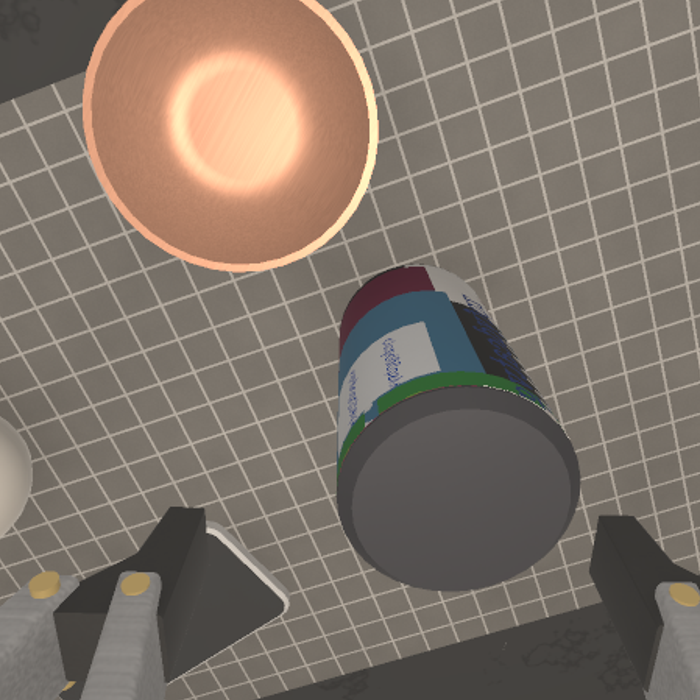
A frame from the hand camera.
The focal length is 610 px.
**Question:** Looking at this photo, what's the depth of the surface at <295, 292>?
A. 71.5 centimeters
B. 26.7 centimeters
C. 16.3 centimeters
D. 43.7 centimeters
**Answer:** B.

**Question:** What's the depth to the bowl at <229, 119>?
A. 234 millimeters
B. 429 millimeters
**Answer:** A.

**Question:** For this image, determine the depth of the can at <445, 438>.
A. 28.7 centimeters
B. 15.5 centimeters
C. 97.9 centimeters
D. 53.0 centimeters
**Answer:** B.

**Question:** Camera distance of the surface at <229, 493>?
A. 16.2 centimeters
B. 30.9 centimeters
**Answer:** B.

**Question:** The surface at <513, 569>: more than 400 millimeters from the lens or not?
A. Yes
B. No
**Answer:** B.

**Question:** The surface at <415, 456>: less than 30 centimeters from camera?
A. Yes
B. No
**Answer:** A.

